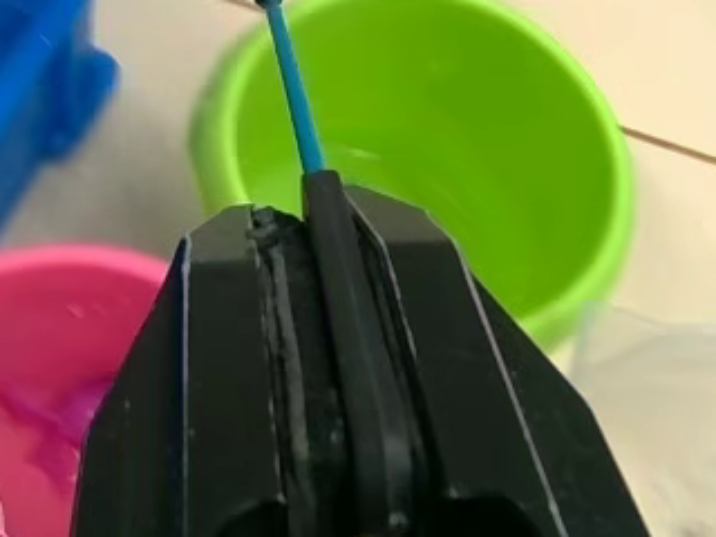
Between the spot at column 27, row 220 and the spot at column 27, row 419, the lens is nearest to the spot at column 27, row 419.
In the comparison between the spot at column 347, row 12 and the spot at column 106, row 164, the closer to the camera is the spot at column 347, row 12.
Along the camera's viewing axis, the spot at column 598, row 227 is 242 millimetres out.
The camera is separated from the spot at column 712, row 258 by 340 millimetres.
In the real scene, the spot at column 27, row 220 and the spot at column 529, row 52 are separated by 163 millimetres, point to point.
